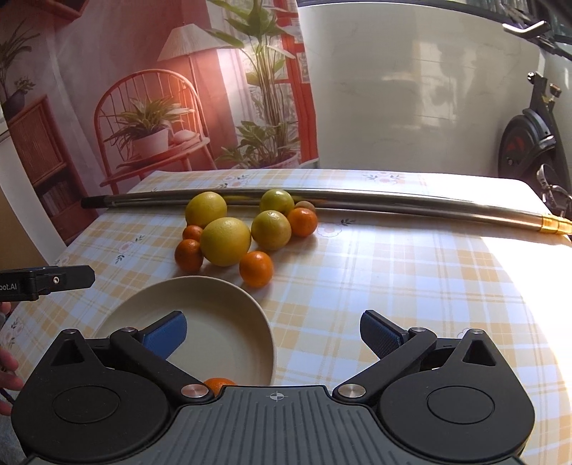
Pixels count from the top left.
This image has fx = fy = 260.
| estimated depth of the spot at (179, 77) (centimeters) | 78.1 |
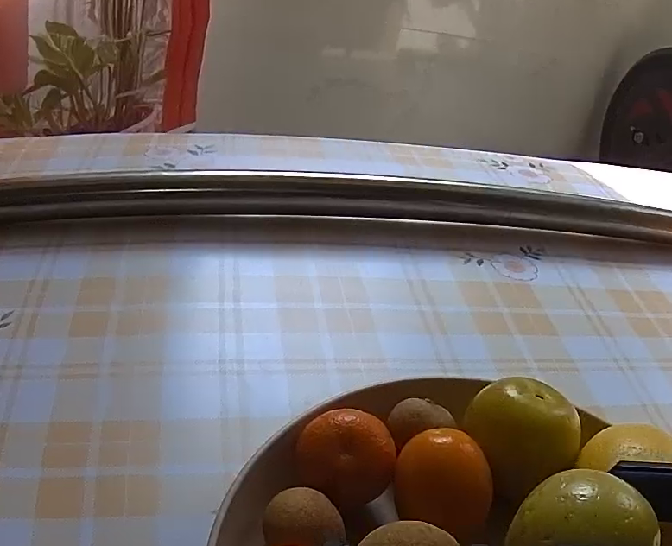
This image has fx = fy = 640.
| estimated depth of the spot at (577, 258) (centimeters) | 42.4 |
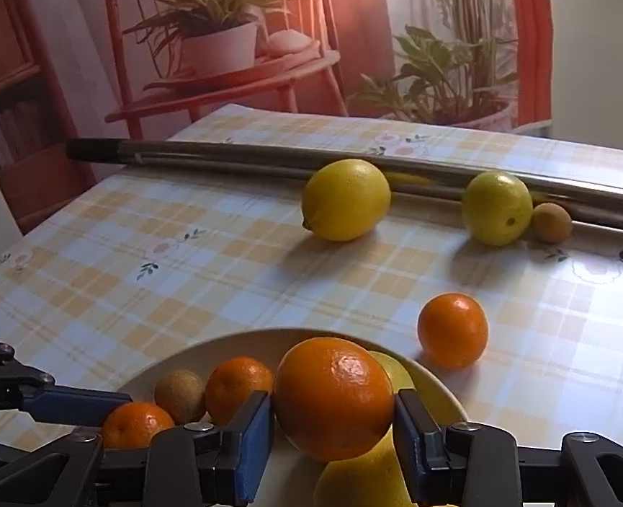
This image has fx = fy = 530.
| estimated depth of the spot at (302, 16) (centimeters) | 95.4 |
